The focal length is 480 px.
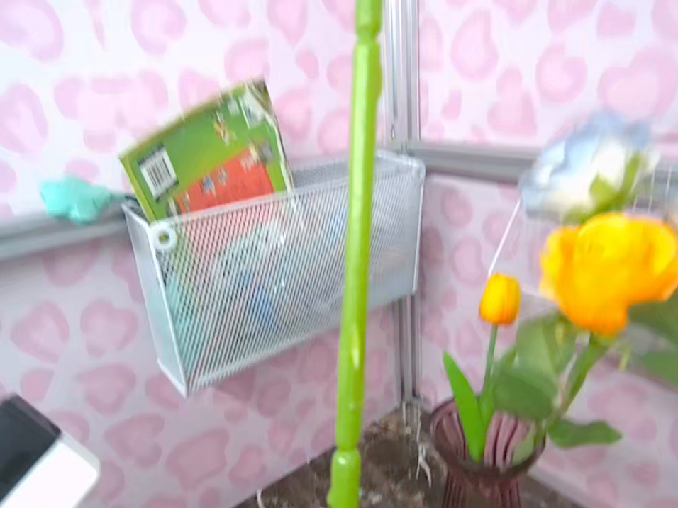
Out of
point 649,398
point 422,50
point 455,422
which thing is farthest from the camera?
point 422,50

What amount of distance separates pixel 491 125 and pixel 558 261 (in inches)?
15.98

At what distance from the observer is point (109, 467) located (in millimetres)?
564

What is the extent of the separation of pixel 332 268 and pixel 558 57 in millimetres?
330

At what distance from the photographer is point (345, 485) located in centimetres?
8.1

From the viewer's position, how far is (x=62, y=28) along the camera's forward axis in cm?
46.6

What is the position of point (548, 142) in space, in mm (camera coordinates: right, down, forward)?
(248, -119, 580)

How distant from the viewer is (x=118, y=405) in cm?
55.7

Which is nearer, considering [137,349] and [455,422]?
[455,422]

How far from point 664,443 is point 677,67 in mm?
381

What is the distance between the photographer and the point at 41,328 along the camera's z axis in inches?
19.49

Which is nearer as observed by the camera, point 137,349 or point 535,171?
point 535,171

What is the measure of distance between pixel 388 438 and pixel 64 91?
59.6 cm

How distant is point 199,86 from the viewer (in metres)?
0.55

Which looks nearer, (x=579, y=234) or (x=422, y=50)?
(x=579, y=234)

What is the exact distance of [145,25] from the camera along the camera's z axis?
50.7cm

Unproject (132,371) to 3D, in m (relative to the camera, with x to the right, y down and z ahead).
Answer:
(-0.248, 0.134, 0.561)

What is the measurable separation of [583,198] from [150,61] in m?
0.43

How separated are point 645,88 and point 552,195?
0.792 ft

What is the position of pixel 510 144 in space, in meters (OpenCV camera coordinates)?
(0.215, -0.124, 0.616)

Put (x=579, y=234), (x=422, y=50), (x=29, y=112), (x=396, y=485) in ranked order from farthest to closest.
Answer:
(x=422, y=50)
(x=396, y=485)
(x=29, y=112)
(x=579, y=234)

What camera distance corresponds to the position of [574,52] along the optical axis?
53.5cm

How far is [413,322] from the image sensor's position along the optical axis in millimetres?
808
